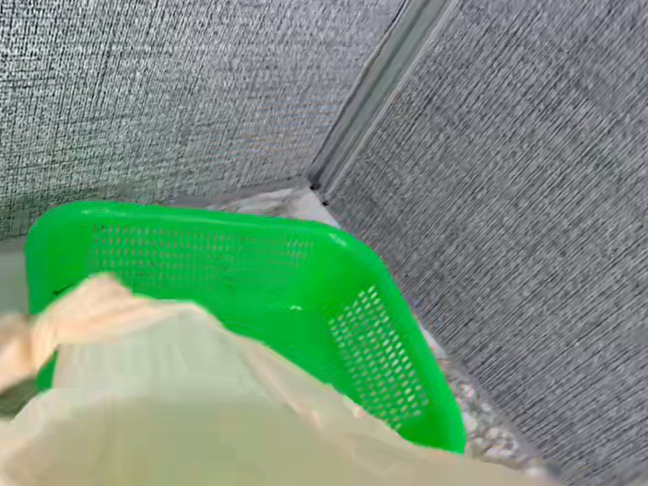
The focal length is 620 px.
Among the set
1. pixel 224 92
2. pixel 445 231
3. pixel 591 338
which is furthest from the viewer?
pixel 445 231

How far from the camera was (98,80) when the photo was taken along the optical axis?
0.546 meters

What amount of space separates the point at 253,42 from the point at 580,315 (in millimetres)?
462

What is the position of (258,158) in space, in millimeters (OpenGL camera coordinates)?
(-90, 103, -814)

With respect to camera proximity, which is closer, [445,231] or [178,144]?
[178,144]

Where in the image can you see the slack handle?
[86,304]

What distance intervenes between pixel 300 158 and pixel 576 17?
13.45 inches

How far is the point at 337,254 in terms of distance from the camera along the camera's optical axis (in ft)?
2.197

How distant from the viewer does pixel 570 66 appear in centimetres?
74.5

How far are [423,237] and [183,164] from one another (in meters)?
0.340

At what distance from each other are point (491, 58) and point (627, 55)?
0.132m

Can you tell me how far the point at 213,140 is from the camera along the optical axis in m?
0.732

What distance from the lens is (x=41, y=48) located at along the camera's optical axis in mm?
481

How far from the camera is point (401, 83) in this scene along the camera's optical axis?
0.858 m

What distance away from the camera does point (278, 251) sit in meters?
0.649

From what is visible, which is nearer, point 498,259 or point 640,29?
point 640,29

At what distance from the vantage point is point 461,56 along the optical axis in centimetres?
81.1

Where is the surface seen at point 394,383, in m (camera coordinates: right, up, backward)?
(0.061, -0.127, -0.629)
